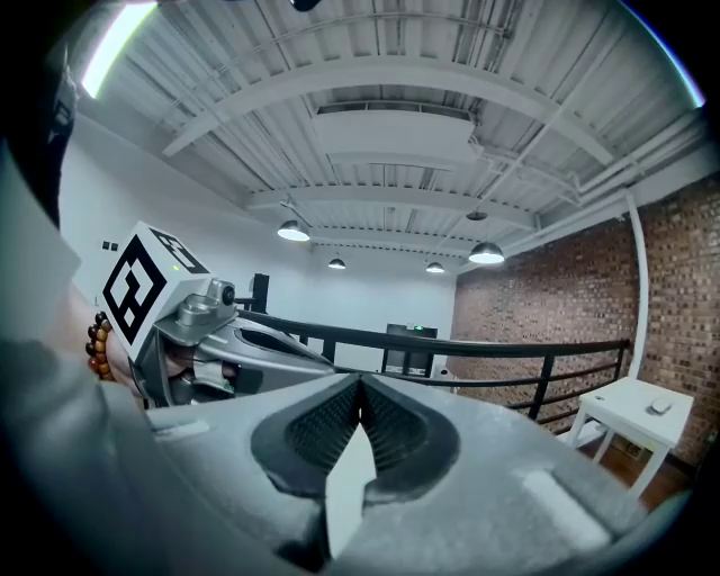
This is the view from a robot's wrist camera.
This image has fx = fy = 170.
(1) Camera distance of the surface at (270, 212)? A rough figure will do.
Solution: 12 ft
(2) Is the surface at (326, 183) set back farther from the camera than the surface at (276, 212)? Yes or no?
Solution: no
(3) Quick one: the surface at (273, 194) or the surface at (317, 332), which is farther out from the camera?
Solution: the surface at (273, 194)
(4) I'm trying to figure out if the surface at (394, 325) or the surface at (511, 240) is closer to the camera. Which?
Solution: the surface at (511, 240)
(5) Could you work out the distance between the surface at (326, 183) and the surface at (270, 212)? A rough figure will do.
Solution: 7 ft
